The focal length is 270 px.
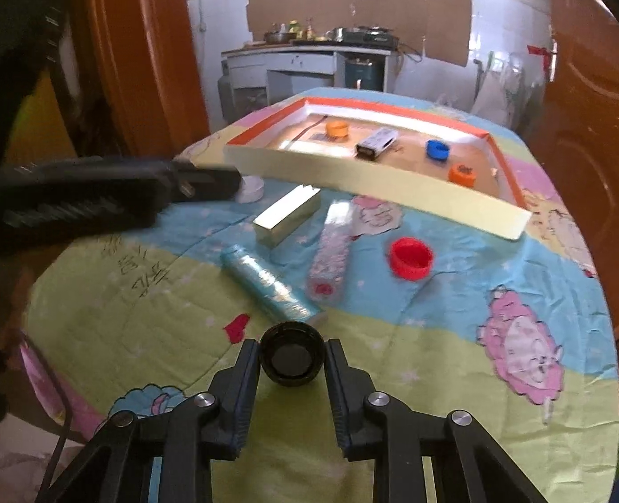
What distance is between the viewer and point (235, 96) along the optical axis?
1878mm

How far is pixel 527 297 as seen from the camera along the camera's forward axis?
6.11 inches

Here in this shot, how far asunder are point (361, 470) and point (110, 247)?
253 mm

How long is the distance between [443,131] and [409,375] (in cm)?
36.8

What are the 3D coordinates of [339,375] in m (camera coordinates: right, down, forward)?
(0.011, 0.044, 0.090)

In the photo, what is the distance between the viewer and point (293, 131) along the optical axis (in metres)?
0.355

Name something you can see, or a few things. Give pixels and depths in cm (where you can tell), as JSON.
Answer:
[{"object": "clear glitter tube", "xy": [330, 247]}, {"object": "red cap", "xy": [410, 258], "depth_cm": 17.8}, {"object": "teal tube", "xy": [268, 283], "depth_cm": 15.8}, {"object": "gold box", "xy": [288, 214], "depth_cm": 19.7}, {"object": "cloth", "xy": [433, 372], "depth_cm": 12.4}, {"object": "black cap", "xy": [293, 357], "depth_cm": 11.6}]

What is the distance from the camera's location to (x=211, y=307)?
0.158 m

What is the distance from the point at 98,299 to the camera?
0.523ft

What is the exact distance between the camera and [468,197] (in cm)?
19.5

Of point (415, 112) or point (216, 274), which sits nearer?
point (216, 274)

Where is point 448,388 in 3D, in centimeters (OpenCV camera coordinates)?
(7.4, 6.9, 11.7)

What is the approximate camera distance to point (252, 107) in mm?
1938

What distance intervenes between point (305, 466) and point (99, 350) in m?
0.145

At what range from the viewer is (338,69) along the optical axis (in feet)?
4.861

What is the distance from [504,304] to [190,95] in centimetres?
43.0

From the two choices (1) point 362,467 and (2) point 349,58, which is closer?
(1) point 362,467

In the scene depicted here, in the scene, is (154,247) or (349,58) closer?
(154,247)
